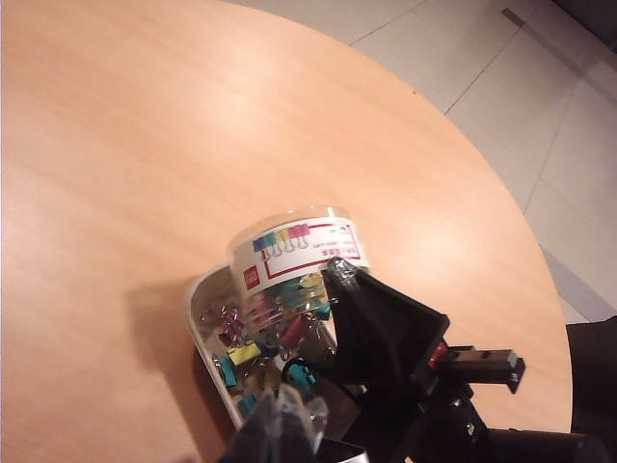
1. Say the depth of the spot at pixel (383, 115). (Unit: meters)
0.702 meters.
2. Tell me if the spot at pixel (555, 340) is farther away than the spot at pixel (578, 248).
No.
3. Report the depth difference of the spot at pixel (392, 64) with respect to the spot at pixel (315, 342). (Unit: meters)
1.724 meters.
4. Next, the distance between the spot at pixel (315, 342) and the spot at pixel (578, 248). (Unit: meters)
1.964 meters.
